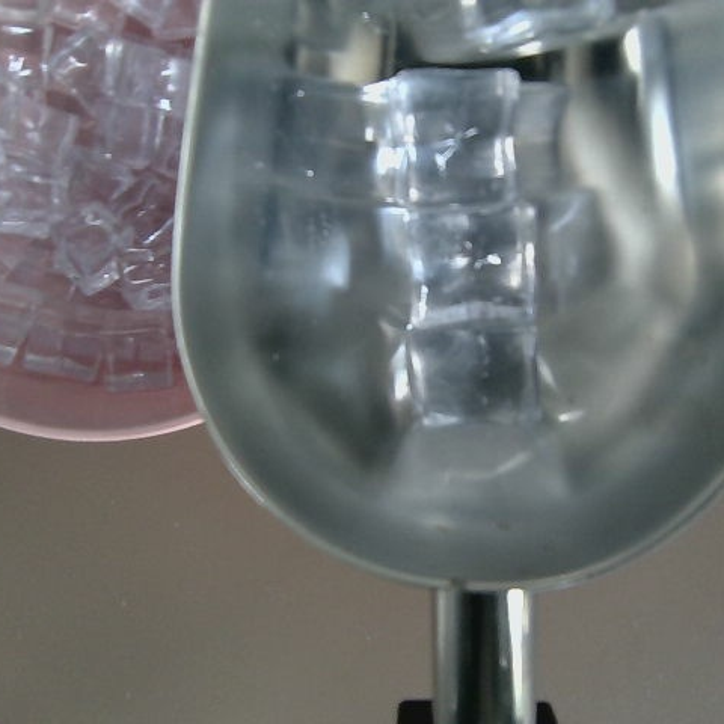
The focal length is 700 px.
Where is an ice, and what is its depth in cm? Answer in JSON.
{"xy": [445, 151], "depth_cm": 12.9}
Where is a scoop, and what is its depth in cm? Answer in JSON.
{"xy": [489, 290], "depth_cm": 12.6}
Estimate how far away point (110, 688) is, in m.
0.293
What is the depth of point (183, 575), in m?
0.292
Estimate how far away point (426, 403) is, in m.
0.125
